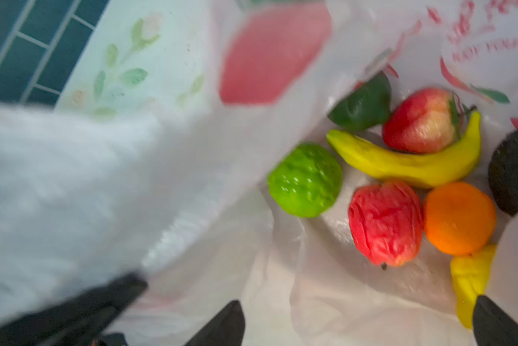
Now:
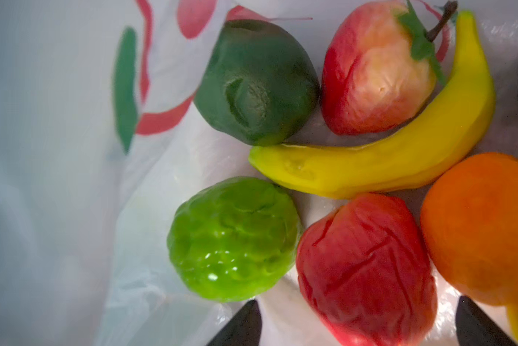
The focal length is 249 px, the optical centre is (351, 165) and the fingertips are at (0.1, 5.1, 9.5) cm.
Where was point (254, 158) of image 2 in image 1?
[332, 135]
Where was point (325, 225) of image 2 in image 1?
[377, 186]
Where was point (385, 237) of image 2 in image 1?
[410, 201]
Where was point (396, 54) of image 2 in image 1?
[444, 118]
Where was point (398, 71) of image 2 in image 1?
[442, 126]
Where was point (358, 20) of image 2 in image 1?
[429, 93]
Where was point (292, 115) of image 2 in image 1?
[374, 121]
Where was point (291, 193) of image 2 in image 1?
[343, 167]
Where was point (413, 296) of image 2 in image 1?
[414, 235]
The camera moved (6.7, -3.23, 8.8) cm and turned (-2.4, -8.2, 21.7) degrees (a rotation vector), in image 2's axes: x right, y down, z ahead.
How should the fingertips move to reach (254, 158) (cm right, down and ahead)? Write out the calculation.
In image 1: (332, 135)
Lens distortion: small
Without the rotation = (332, 135) rotated by (2.4, 8.2, -21.7) degrees = (355, 127)
Disparity in x = 355 - 254 = 101 px
Pixels from centre = 355 - 351 = 4 px
Depth = (focal length · move right - pixels from centre · move ahead) / disparity = (249 · 6.7 - 4 · 8.8) / 101 = (1668.3 - 35.2) / 101 = 1633.1 / 101 = 16.2 cm
Right of the camera = (x - centre x) · depth / focal length = (254 - 351) · 16.2 / 249 = -6.3 cm
Down from the camera = (y - centre y) · depth / focal length = (158 - 165) · 16.2 / 249 = -0.5 cm
From the fingertips = (right, down, depth) - fingertips = (-6.3, -0.5, 16.2) - (0.1, 5.1, 9.5) = (-6.4, -5.6, 6.7) cm
Is that point where the fingertips would close? no
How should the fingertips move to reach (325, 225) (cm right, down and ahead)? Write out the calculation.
In image 1: (377, 186)
Lens distortion: small
Without the rotation = (377, 186) rotated by (2.4, 8.2, -21.7) degrees = (417, 158)
Disparity in x = 417 - 325 = 92 px
Pixels from centre = 417 - 351 = 66 px
Depth = (focal length · move right - pixels from centre · move ahead) / disparity = (249 · 6.7 - 66 · 8.8) / 92 = (1668.3 - 580.8) / 92 = 1087.5 / 92 = 11.8 cm
Right of the camera = (x - centre x) · depth / focal length = (325 - 351) · 11.8 / 249 = -1.2 cm
Down from the camera = (y - centre y) · depth / focal length = (225 - 165) · 11.8 / 249 = 2.8 cm
From the fingertips = (right, down, depth) - fingertips = (-1.2, 2.8, 11.8) - (0.1, 5.1, 9.5) = (-1.3, -2.3, 2.3) cm
Is that point where the fingertips would close? no
